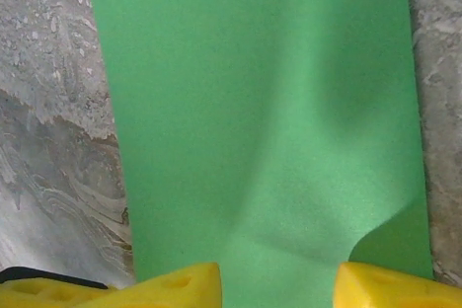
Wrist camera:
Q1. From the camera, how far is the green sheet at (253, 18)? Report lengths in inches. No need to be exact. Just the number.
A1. 3

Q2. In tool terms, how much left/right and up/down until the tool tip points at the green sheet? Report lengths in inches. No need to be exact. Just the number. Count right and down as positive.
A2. (0, -2)

